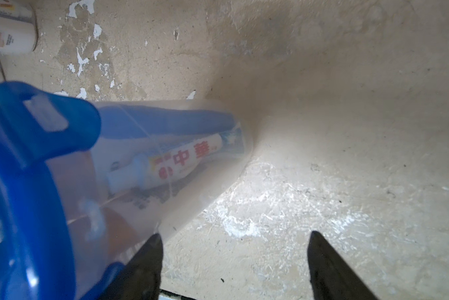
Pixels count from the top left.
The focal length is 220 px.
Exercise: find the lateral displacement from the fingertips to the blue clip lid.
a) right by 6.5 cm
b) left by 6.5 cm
b
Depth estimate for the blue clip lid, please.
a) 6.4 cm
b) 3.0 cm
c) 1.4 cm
a
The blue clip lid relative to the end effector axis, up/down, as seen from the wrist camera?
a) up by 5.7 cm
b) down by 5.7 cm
a
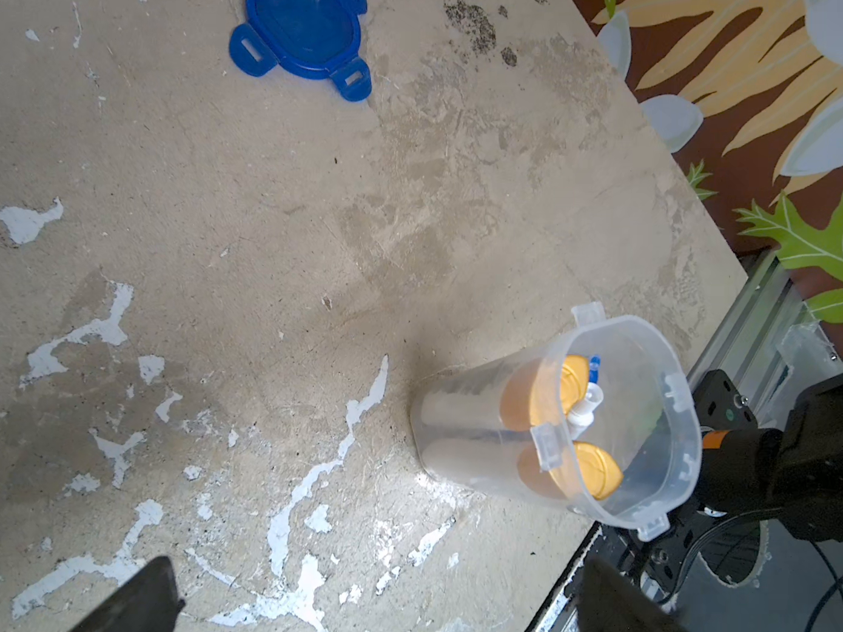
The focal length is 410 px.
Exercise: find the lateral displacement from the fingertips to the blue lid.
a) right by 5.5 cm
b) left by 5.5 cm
b
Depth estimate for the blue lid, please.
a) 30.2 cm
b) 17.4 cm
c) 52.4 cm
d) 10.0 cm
a
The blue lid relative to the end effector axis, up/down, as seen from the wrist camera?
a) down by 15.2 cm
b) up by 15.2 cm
b
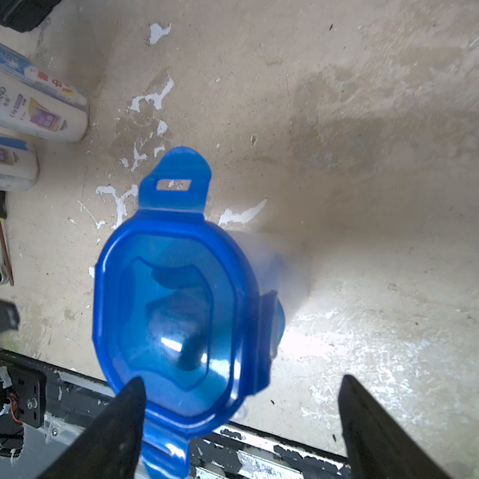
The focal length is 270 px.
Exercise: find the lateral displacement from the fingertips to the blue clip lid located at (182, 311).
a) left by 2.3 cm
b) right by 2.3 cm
a
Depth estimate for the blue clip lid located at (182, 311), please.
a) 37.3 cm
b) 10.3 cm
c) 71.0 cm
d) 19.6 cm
b
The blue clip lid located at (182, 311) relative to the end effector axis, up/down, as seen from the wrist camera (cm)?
up by 1.8 cm
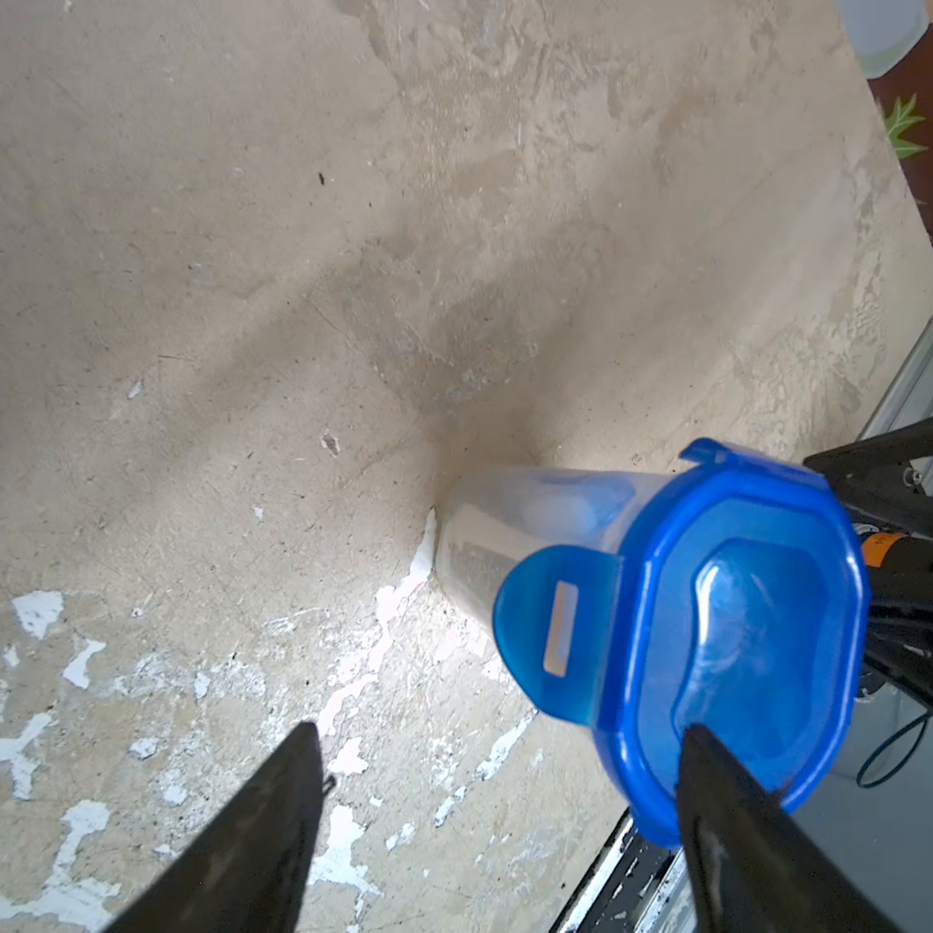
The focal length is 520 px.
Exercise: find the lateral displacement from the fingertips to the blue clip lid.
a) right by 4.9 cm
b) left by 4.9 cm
a
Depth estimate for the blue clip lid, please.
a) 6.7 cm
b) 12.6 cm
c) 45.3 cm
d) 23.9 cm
b
